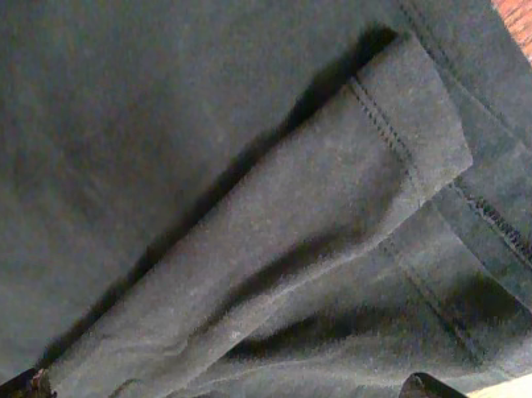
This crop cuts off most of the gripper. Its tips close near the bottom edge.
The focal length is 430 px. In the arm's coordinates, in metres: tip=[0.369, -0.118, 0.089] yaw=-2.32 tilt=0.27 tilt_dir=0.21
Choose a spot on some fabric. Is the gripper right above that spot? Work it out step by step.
Fabric: pixel (236, 206)
Going straight down, the gripper lands at: (273, 264)
Gap right in the image ≈ -0.016 m
Gap up in the image ≈ 0.023 m
Image right, in the arm's axes = (cos(yaw), sin(yaw)) = (cos(-2.32), sin(-2.32)) = (-0.681, -0.732)
Image up, in the arm's axes = (-sin(yaw), cos(yaw)) = (0.732, -0.681)
Move = gap right · image right + gap up · image up = -0.016 · (-0.681, -0.732) + 0.023 · (0.732, -0.681) = (0.028, -0.004) m
Goal = tip + move = (0.369, -0.118) + (0.028, -0.004) = (0.397, -0.122) m
Distance to move = √(0.028² + (-0.004)²) = 0.028 m
Lined up (within 0.02 m)? 0.028 ≥ 0.02, so no
